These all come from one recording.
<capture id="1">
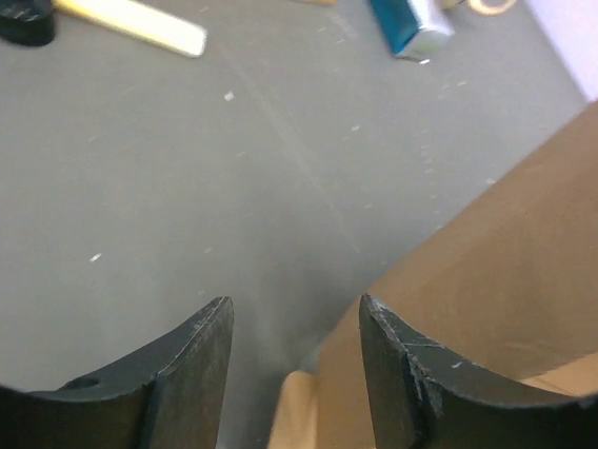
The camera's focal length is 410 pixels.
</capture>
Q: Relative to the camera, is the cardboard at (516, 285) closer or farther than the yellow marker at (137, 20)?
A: Closer
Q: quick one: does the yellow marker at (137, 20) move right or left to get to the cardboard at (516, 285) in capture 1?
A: Right
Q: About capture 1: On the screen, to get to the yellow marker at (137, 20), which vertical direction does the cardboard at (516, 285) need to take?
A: Up
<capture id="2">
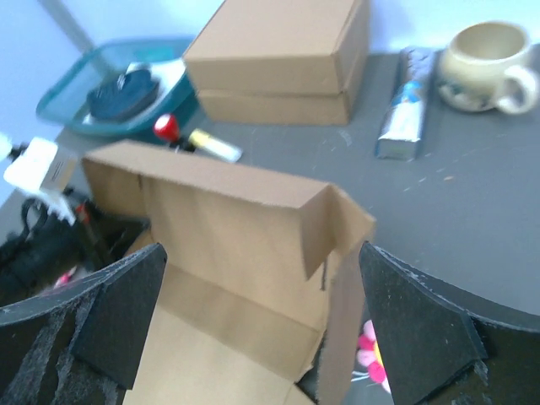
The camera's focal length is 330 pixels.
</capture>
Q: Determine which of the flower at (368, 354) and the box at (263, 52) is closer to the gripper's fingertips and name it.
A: The flower
